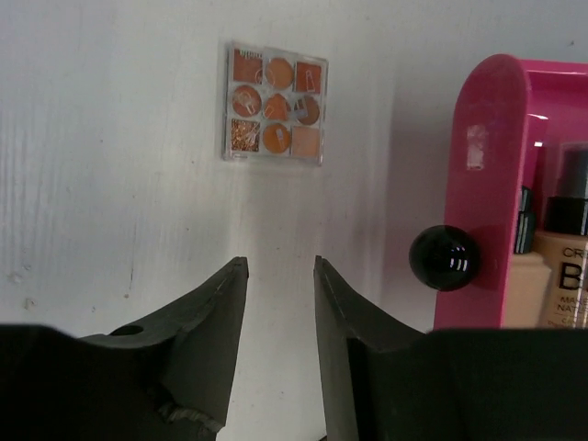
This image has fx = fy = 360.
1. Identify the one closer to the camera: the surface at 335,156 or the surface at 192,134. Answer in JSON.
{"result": "surface at 192,134"}
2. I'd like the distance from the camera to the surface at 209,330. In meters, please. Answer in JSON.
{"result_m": 0.084}
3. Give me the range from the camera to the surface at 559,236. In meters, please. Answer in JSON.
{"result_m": 0.164}
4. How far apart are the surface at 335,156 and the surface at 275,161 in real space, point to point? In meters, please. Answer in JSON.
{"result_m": 0.047}
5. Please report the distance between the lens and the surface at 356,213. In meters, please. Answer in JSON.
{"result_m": 0.272}
